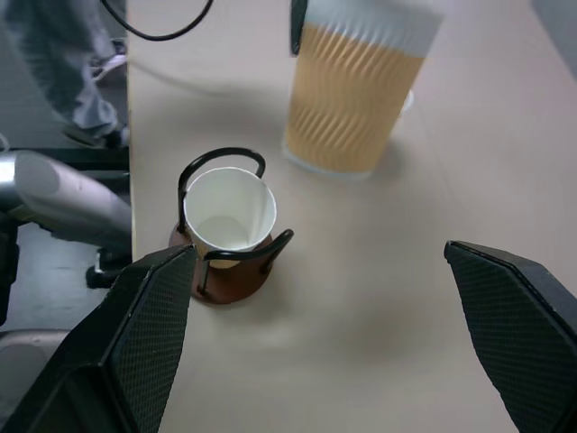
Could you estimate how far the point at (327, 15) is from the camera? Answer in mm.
218 millimeters
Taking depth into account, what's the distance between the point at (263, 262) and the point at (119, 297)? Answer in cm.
29.9 centimeters
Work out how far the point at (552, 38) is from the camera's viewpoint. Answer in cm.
68.7 centimeters
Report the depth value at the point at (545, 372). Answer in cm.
6.4 centimeters
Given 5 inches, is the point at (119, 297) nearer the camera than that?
Yes
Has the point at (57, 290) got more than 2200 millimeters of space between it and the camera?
No
